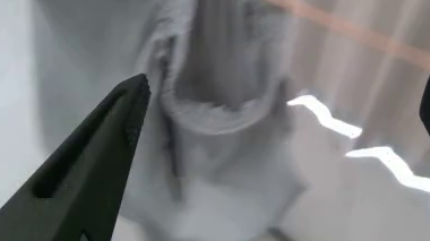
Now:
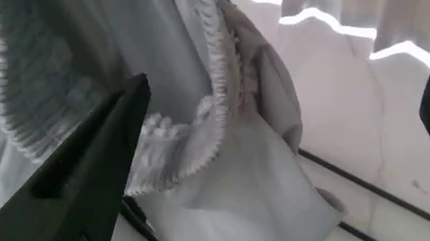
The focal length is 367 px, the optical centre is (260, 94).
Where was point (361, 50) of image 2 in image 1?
[342, 145]
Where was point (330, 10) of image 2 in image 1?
[324, 101]
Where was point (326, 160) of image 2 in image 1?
[287, 234]
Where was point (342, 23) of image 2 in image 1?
[332, 115]
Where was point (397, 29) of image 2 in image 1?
[378, 134]
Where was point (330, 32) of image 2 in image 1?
[316, 123]
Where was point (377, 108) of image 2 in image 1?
[344, 199]
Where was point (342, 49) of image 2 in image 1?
[326, 138]
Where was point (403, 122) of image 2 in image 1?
[365, 219]
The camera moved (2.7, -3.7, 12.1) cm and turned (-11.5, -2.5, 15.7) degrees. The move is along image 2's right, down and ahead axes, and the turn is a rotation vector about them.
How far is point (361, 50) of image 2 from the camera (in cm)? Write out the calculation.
In image 1: (342, 145)
Lens distortion: small
With the camera's turn undone = (342, 145) rotated by (11.5, 2.5, -15.7) degrees = (360, 46)
Disparity in y = 46 - 50 = -4 px, too small to triangulate
Estimated depth ≈ 139.4 cm
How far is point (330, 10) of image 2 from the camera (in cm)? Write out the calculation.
In image 1: (324, 101)
Lens distortion: small
With the camera's turn undone = (324, 101) rotated by (11.5, 2.5, -15.7) degrees = (331, 7)
Disparity in y = 7 - 10 = -3 px, too small to triangulate
Estimated depth ≈ 143.9 cm
